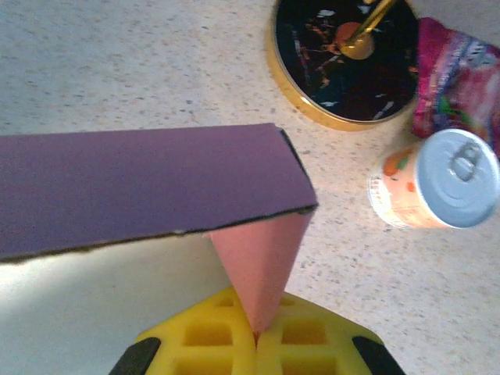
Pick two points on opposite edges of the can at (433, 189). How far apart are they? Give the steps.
Physical size ≈ 7.0 cm
Opposite edges: (433, 133), (433, 227)
Size in the image = 227 - 133 = 94 px
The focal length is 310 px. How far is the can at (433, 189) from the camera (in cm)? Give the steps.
Depth = focal length × physical size / size in the image = 310 × 7.0 / 94 = 23.1 cm
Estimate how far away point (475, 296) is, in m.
0.287
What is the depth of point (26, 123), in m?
0.224
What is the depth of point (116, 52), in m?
0.245
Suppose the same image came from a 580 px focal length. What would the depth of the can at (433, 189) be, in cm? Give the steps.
Depth = focal length × physical size / size in the image = 580 × 7.0 / 94 = 43.2 cm
